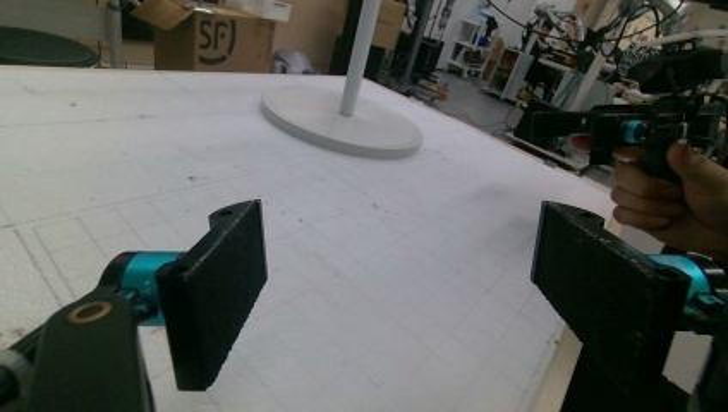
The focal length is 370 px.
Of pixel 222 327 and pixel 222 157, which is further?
pixel 222 157

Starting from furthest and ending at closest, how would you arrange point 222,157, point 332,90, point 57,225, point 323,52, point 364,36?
point 323,52
point 332,90
point 364,36
point 222,157
point 57,225

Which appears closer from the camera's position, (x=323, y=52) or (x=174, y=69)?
(x=174, y=69)

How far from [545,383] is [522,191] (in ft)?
0.943

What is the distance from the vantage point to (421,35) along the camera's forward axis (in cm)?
333.2

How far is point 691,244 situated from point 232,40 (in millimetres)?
1903

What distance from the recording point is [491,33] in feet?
14.311

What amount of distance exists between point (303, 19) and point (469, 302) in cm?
321.9

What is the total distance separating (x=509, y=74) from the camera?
4331 millimetres

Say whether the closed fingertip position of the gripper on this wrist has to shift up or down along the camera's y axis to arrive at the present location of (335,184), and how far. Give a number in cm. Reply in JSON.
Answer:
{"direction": "up", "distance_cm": 2.6}

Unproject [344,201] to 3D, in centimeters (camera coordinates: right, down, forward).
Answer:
(-1.7, -0.3, 31.1)

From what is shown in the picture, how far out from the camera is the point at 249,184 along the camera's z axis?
293 millimetres

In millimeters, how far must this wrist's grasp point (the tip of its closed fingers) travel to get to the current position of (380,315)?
114

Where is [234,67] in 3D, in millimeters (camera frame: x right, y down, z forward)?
(-654, -693, 1870)

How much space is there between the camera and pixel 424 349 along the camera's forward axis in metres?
0.200

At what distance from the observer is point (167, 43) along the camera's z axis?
5.508ft

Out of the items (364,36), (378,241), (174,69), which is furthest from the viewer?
(174,69)

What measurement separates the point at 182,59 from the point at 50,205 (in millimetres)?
1722

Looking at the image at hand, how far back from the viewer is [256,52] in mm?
1949

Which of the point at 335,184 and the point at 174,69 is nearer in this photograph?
the point at 335,184

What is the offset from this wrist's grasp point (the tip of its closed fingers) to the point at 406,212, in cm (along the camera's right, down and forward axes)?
(2.7, -0.2, 21.0)

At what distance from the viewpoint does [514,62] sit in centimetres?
426.4

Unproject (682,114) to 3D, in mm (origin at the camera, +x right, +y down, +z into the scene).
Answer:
(241, -69, 279)

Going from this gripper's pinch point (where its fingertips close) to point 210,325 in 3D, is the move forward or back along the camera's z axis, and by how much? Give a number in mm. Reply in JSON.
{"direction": "back", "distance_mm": 43}

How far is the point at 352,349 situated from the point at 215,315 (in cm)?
12.8

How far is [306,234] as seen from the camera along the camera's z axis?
258mm

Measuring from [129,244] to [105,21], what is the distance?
1978 mm
